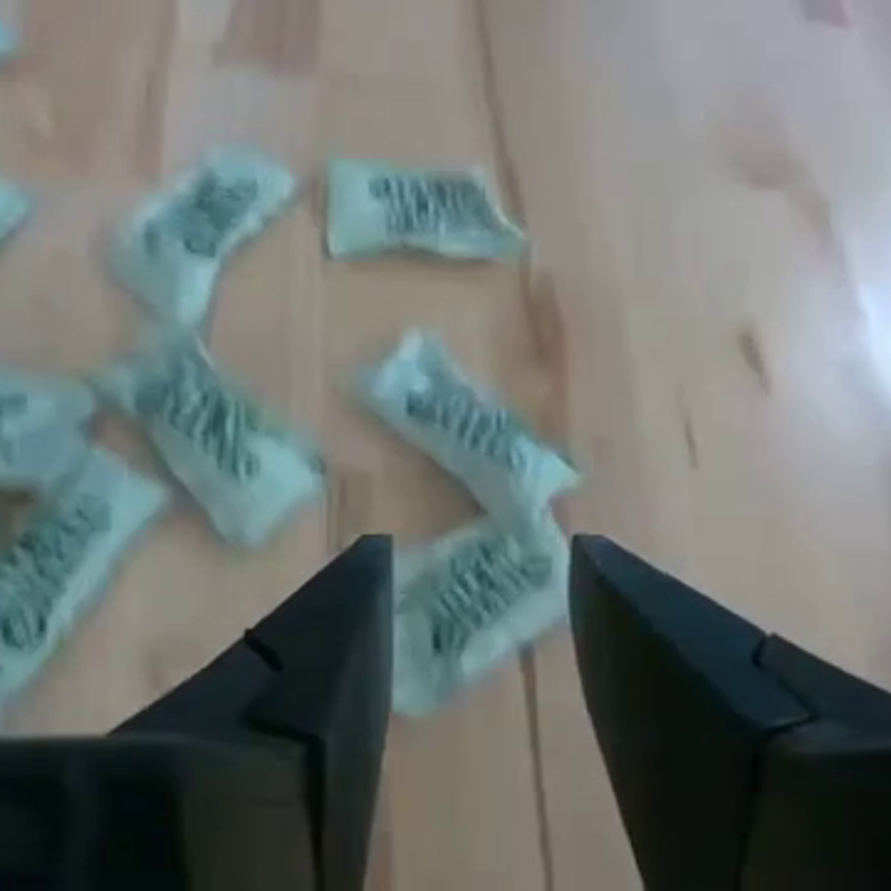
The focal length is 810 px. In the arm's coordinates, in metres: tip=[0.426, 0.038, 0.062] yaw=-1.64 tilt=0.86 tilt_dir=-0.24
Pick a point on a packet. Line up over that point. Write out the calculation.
Packet: pixel (424, 209)
Where the gripper would land: (408, 682)
Error right in the picture: about 0.001 m
Error up in the picture: about 0.126 m
Picture right, in the arm's axes = (cos(yaw), sin(yaw)) = (cos(-1.64), sin(-1.64)) = (-0.069, -0.998)
Picture up, in the arm's axes = (-sin(yaw), cos(yaw)) = (0.998, -0.069)
Move = error right * picture right + error up * picture up = 0.001 * (-0.069, -0.998) + 0.126 * (0.998, -0.069) = (0.126, -0.010) m
New position = tip + move = (0.426, 0.038) + (0.126, -0.010) = (0.552, 0.028) m
Length of the move = sqrt(0.126^2 + (-0.010)^2) = 0.126 m
Lined up to begin with (within 0.02 m)? 0.126 >= 0.02, so no
